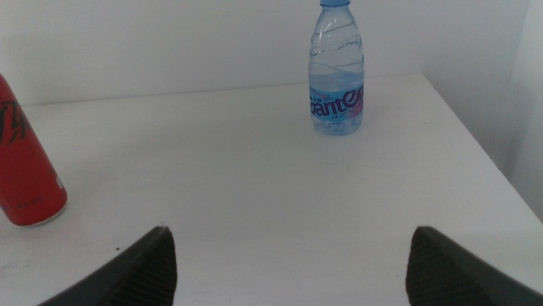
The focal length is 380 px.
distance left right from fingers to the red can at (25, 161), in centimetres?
left by 23.1 cm

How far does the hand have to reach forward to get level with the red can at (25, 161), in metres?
0.225 m

